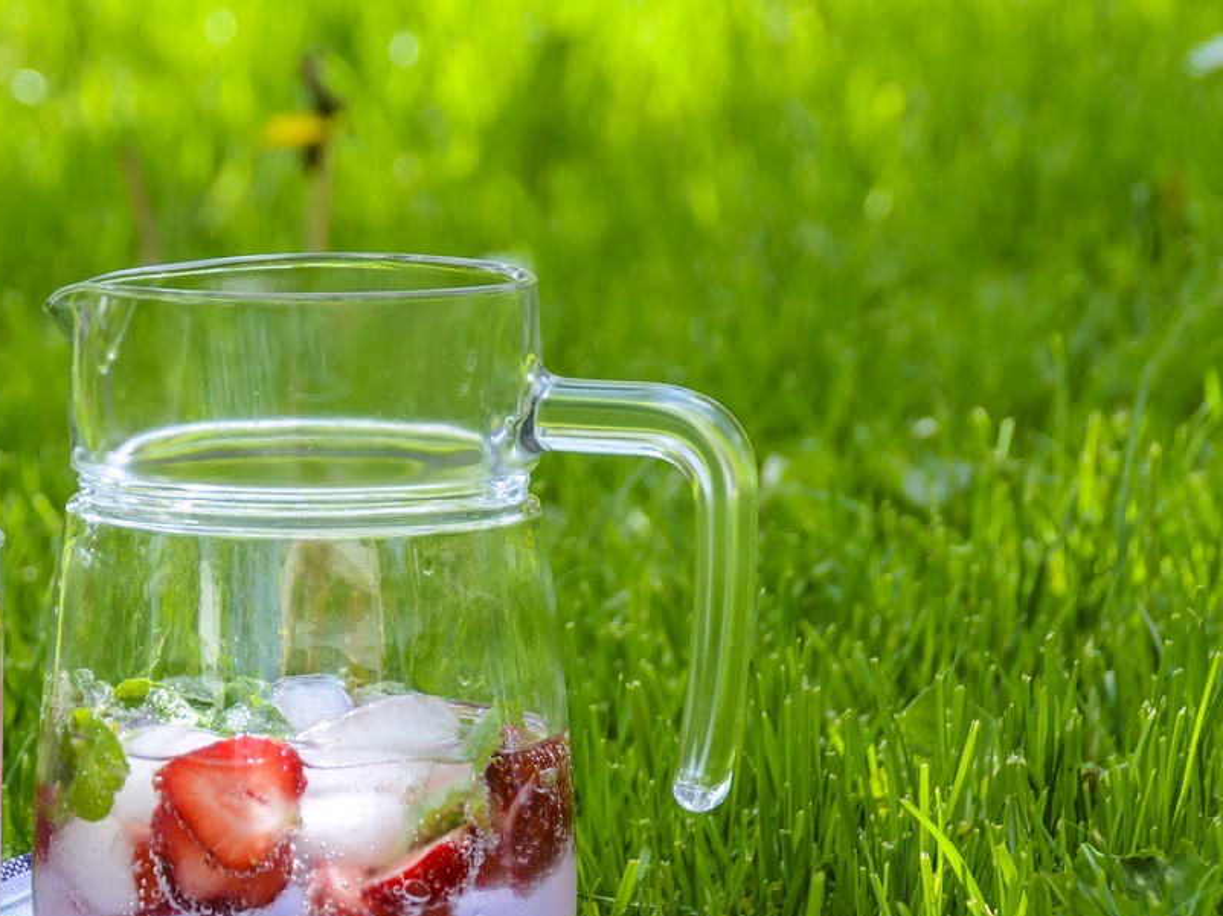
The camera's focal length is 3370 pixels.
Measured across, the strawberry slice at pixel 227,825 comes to 3.2 centimeters.
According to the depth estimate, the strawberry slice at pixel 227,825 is 78.9 centimeters from the camera.
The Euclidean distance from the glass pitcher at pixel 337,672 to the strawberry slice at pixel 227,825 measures 4.9 centimeters.
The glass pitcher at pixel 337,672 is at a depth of 81.2 centimeters.
